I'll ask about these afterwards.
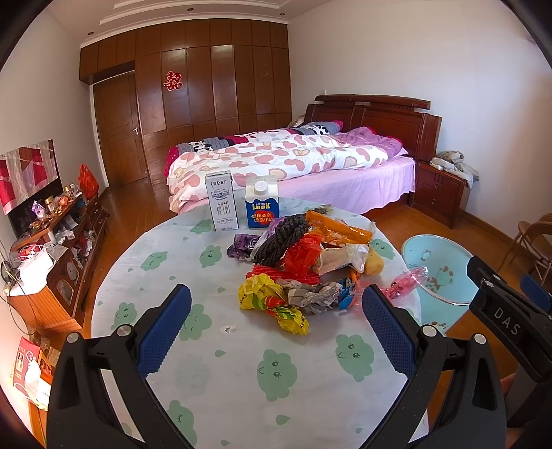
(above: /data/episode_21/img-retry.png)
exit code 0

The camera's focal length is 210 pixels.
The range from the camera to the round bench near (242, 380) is 191 millimeters.
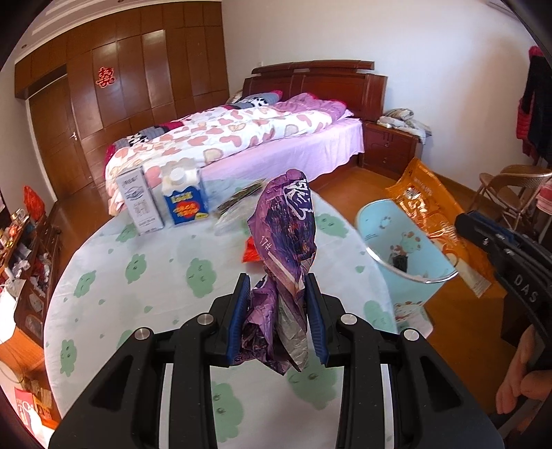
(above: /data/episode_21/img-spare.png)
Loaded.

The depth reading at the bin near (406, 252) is 442 millimeters.
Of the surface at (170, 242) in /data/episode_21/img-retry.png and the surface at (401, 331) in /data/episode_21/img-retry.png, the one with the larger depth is the surface at (170, 242) in /data/episode_21/img-retry.png.
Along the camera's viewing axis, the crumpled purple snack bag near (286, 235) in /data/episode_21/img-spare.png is 120 millimeters out.
